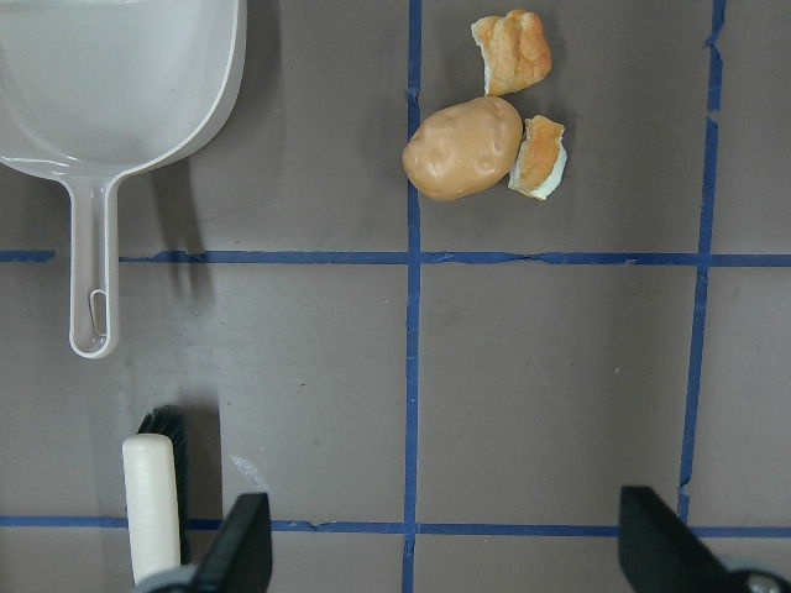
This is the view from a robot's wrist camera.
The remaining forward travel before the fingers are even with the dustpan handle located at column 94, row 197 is 26.0 cm.
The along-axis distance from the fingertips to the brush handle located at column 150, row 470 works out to 27.6 cm.
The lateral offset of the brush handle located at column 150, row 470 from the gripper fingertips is 20.6 cm left.
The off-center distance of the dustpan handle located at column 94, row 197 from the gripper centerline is 22.9 cm left.
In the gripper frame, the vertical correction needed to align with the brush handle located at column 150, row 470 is 10.9 cm down.
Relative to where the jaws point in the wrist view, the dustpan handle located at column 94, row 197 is 10.0 cm up.
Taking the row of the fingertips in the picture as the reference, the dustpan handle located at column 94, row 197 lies above it.
